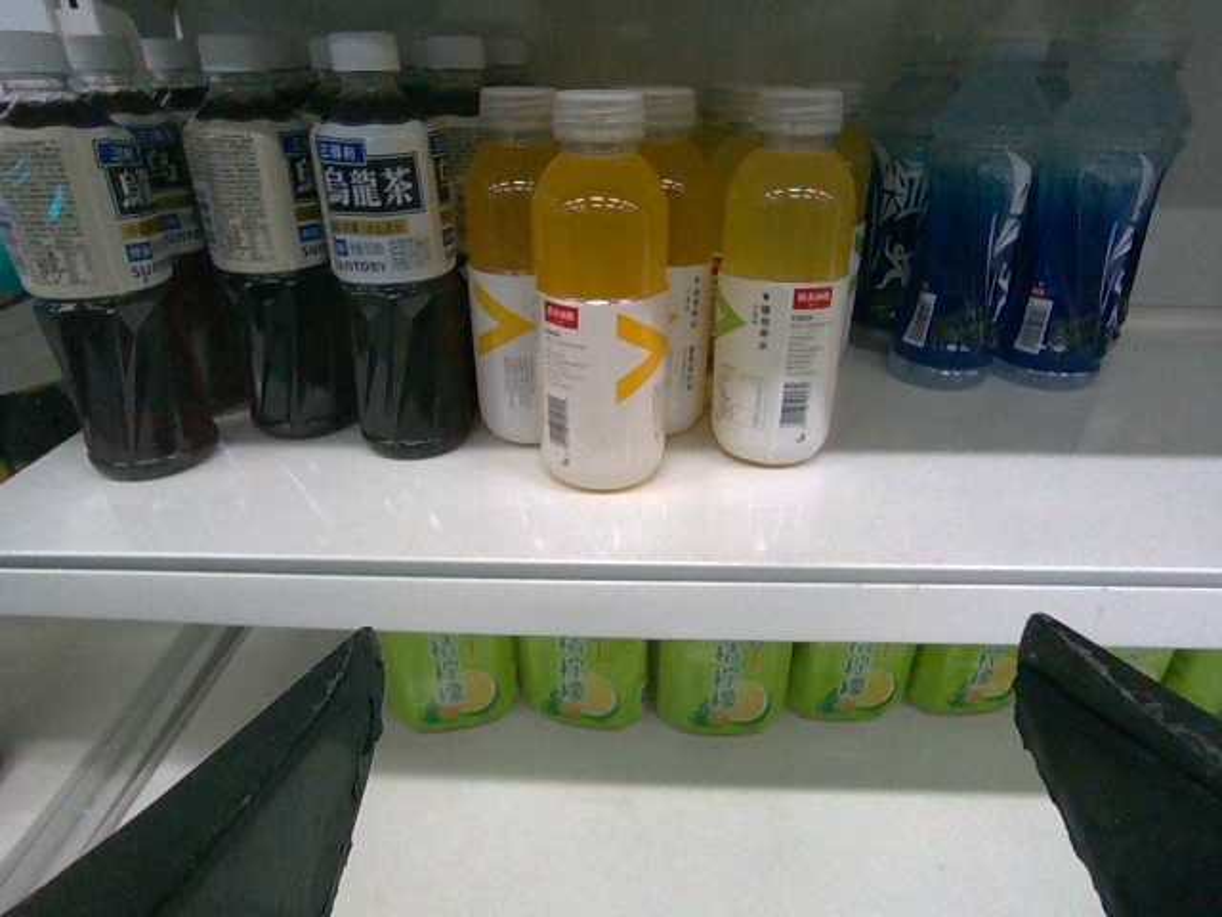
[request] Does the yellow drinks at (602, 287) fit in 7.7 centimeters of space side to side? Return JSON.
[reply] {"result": true}
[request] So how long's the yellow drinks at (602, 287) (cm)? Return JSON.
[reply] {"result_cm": 18.3}
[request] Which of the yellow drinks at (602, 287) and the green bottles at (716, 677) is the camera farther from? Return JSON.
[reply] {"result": "green bottles"}
